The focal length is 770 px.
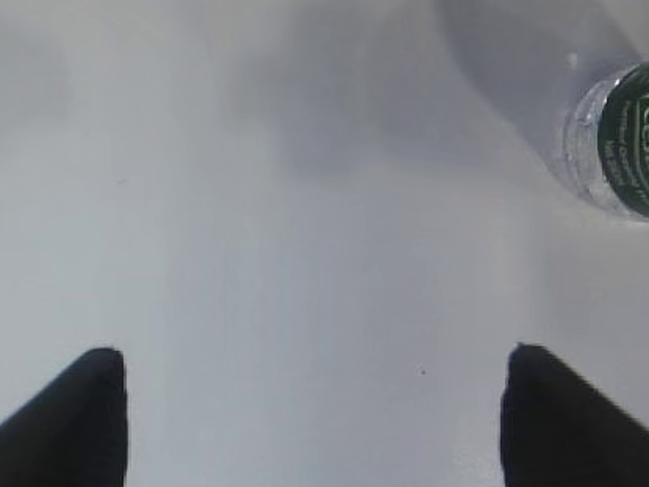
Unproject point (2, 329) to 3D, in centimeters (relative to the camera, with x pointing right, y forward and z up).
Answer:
(-10.9, 26.1, -2.9)

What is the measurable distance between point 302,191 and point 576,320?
12.1 cm

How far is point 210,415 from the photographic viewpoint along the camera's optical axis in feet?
0.910

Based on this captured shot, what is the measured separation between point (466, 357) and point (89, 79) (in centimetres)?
17.3

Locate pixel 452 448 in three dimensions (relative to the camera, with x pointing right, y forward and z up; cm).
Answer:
(4.8, 29.9, -7.7)

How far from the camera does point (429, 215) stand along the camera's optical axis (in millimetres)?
294

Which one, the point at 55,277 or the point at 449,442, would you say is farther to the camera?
the point at 449,442

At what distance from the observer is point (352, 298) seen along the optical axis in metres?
0.288

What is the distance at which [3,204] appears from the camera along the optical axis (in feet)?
0.850

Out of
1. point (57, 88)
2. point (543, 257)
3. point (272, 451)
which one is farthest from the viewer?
point (543, 257)

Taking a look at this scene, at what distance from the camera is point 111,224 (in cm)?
26.7

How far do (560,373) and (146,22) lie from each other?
0.208m

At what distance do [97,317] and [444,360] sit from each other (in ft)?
0.424

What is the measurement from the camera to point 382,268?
0.290 m

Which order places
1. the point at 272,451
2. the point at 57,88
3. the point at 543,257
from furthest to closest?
the point at 543,257
the point at 272,451
the point at 57,88

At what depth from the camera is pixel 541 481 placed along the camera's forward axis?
106 mm

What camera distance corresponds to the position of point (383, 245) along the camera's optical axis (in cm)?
29.0

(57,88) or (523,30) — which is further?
(523,30)

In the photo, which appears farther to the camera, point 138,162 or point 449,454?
point 449,454

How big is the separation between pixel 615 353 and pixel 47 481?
0.270 metres

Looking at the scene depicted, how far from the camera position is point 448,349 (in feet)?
0.975

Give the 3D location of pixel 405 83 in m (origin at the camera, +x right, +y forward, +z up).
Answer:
(0.031, 0.290, 0.061)

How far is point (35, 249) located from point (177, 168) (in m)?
0.056
